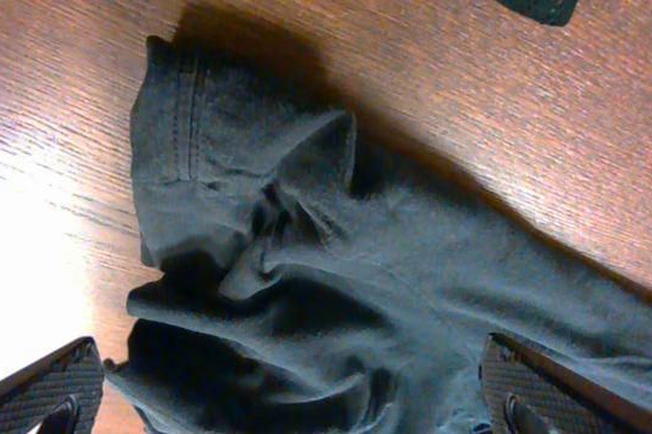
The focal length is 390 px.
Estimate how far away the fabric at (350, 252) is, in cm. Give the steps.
Physical size: about 22.1 cm
Opposite edges: (141, 233), (604, 276)
Size in pixels = sqrt((604 - 141)^2 + (276 - 233)^2) = 465 px
Depth = focal length * physical size / size in pixels = 390 * 22.1 / 465 = 18.5 cm
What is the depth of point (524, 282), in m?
0.19
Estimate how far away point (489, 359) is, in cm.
9.2
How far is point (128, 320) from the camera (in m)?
0.21
